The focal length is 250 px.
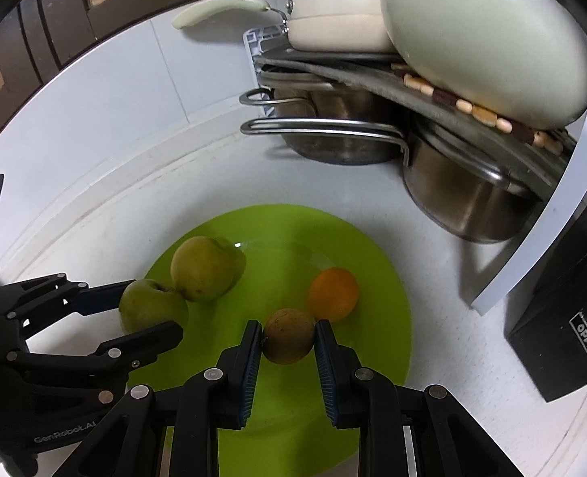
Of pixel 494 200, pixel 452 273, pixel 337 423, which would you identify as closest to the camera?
pixel 337 423

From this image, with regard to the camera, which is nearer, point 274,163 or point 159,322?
point 159,322

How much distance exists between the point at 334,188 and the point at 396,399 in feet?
0.745

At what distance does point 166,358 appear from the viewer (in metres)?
0.156

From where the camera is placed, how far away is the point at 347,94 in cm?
20.8

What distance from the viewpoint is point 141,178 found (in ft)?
1.157

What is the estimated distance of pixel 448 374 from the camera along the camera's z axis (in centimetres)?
13.0

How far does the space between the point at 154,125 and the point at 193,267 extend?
30.0 centimetres

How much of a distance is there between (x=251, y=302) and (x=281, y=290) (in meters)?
0.025

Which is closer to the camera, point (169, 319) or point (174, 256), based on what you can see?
point (169, 319)

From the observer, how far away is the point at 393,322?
145 millimetres

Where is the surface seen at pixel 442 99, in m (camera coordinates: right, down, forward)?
(0.085, -0.082, 0.109)

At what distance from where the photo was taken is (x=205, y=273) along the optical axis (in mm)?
162

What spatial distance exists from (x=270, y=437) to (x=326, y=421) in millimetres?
35

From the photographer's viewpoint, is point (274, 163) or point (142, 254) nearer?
point (142, 254)

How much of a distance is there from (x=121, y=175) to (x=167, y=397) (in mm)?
394

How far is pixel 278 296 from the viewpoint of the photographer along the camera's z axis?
184 millimetres

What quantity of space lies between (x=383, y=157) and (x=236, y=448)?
0.312 m

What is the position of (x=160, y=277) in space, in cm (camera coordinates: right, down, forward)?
(-11.8, 3.3, 19.6)

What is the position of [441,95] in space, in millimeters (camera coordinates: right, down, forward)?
(86, -86, 110)

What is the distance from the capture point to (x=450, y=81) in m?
0.098

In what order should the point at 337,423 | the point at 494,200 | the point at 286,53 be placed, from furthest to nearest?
the point at 286,53
the point at 494,200
the point at 337,423

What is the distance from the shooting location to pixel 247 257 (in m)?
0.210
